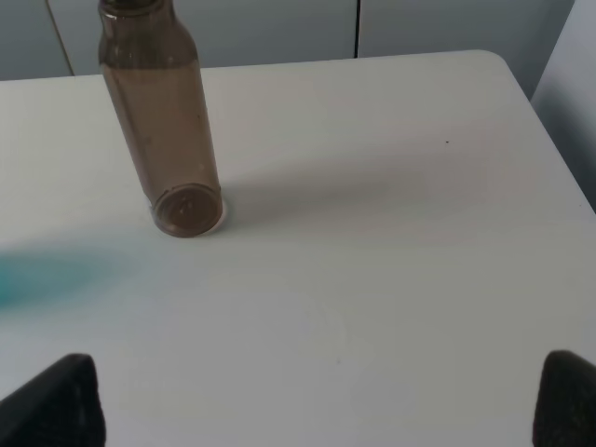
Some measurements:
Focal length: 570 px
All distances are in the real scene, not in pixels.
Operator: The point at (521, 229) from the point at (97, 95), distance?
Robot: Roughly 43.2 cm in a straight line.
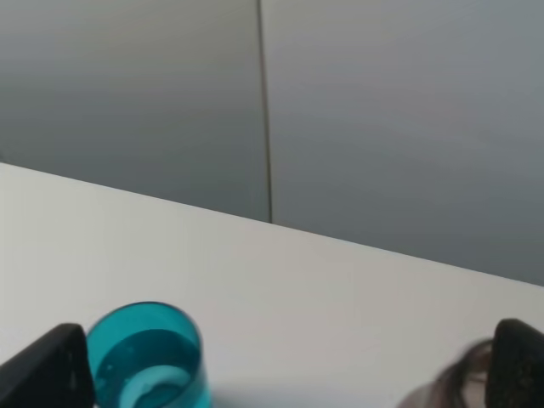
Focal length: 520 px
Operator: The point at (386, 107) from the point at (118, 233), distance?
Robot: Roughly 27.6 cm in a straight line.
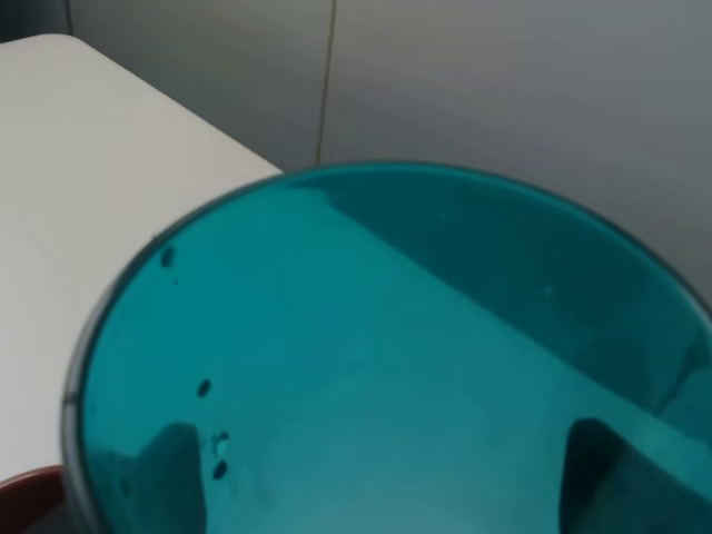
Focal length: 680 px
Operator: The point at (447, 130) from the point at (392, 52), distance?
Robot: Roughly 6.6 cm in a straight line.
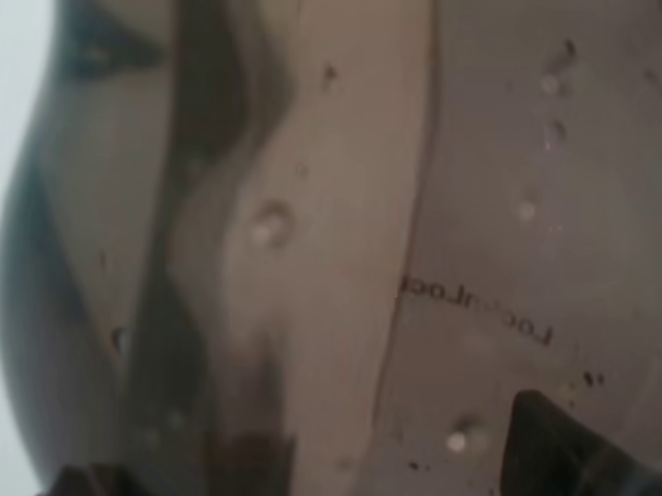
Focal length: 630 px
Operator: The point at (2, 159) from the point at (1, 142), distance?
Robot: Roughly 0.7 cm in a straight line.
